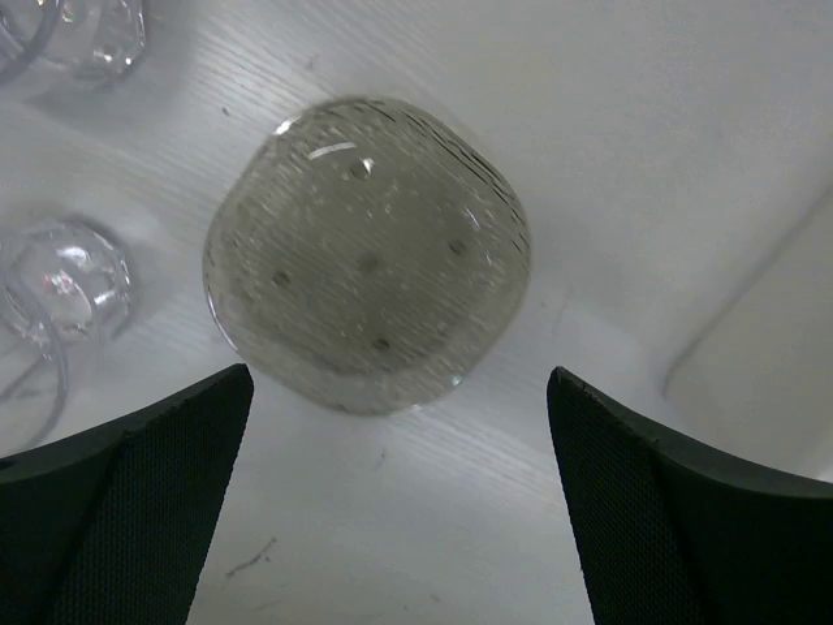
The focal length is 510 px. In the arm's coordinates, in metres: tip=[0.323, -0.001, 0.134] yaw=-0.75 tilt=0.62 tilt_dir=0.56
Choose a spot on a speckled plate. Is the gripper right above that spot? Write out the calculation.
Speckled plate: pixel (367, 255)
Going straight down, the gripper lands at: (363, 284)
Error right in the image ≈ 0.003 m
Error up in the image ≈ 0.015 m
Image right, in the arm's axes = (cos(yaw), sin(yaw)) = (cos(-0.75), sin(-0.75)) = (0.732, -0.682)
Image up, in the arm's axes = (-sin(yaw), cos(yaw)) = (0.682, 0.732)
Move = error right * image right + error up * image up = 0.003 * (0.732, -0.682) + 0.015 * (0.682, 0.732) = (0.012, 0.009) m
New position = tip + move = (0.323, -0.001) + (0.012, 0.009) = (0.335, 0.008) m
Distance to move = sqrt(0.012^2 + 0.009^2) = 0.015 m
Lined up (within 0.02 m)? 0.015 < 0.02, so yes
